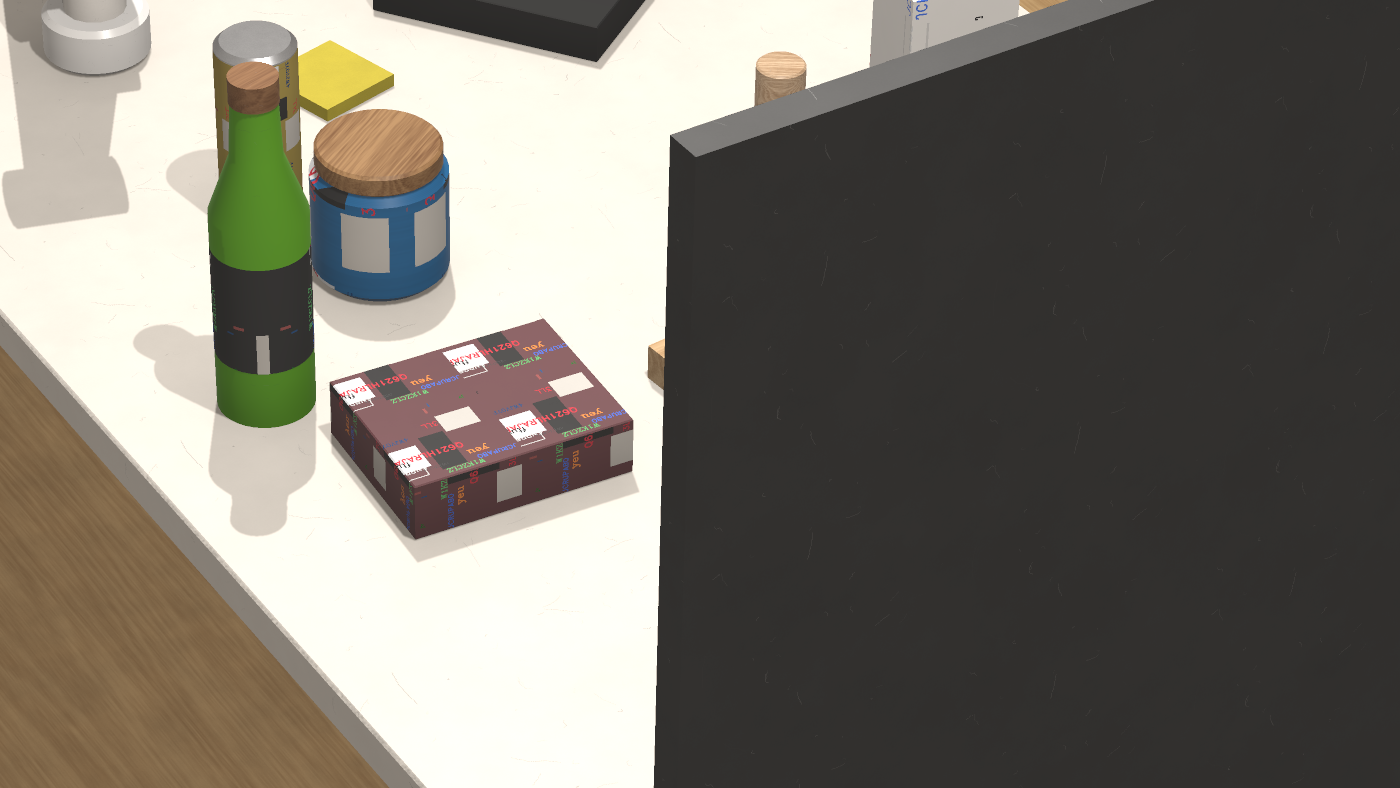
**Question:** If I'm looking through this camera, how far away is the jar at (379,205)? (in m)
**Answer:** It's 2.64 m away.

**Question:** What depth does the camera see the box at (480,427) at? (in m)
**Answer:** I'd say 2.53 m.

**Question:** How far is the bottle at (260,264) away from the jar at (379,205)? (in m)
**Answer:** Close to 0.15 m.

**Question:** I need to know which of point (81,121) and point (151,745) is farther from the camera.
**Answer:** Looks like point (151,745).

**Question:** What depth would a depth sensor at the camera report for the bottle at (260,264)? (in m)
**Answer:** Estimated at 2.51 m.

